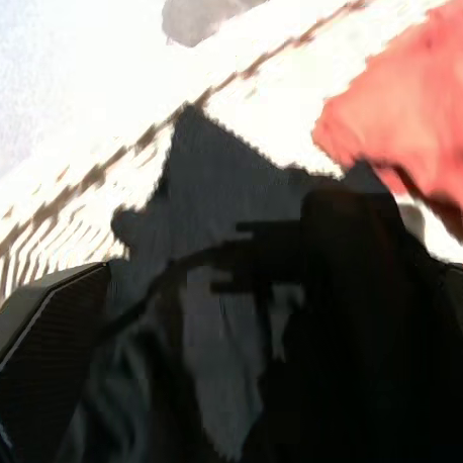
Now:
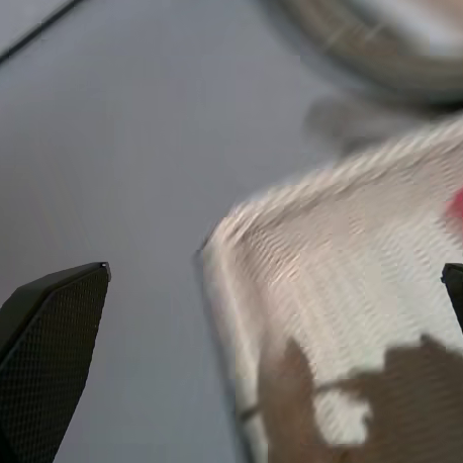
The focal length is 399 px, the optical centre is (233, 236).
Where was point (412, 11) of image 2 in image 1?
out of view
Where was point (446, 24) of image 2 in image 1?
out of view
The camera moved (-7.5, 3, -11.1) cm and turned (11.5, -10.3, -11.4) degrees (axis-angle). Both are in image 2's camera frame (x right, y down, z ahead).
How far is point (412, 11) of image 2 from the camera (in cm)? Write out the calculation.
In image 1: out of view, so can't triangulate
Depth by eye ≈ 30.3 cm
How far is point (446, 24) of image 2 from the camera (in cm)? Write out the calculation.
In image 1: out of view, so can't triangulate
Depth by eye ≈ 29.1 cm
